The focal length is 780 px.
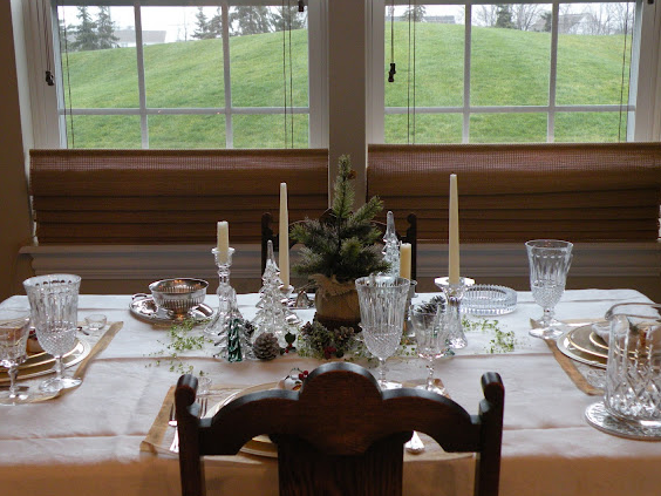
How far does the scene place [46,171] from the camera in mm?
2827

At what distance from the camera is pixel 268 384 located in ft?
4.23

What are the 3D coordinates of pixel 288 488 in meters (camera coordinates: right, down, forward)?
(-0.05, 0.26, 0.85)

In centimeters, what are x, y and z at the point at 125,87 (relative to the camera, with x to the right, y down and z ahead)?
(-78, -61, 297)

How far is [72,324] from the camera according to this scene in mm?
1314

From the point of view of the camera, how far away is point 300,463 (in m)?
0.84

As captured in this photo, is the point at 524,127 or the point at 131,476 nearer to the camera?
the point at 131,476

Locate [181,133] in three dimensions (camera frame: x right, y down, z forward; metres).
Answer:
(-0.57, -0.44, 3.00)

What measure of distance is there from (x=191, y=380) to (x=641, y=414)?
703 millimetres

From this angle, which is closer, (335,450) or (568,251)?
(335,450)

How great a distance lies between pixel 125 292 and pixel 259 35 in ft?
3.55

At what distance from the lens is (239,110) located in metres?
2.97

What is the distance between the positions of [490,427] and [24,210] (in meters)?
2.42

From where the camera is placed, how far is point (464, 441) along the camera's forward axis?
0.84 meters

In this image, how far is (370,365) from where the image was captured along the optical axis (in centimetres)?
143

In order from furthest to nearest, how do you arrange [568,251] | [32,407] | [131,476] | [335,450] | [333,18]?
[333,18] → [568,251] → [32,407] → [131,476] → [335,450]

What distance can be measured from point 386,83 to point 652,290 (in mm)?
1257

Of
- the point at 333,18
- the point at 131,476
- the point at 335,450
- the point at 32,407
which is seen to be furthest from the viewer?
the point at 333,18

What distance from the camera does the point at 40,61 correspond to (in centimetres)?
289

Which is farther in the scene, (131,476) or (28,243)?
(28,243)

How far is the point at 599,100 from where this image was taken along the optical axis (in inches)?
116

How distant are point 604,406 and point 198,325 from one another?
0.87 metres

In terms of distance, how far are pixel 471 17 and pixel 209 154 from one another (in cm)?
110
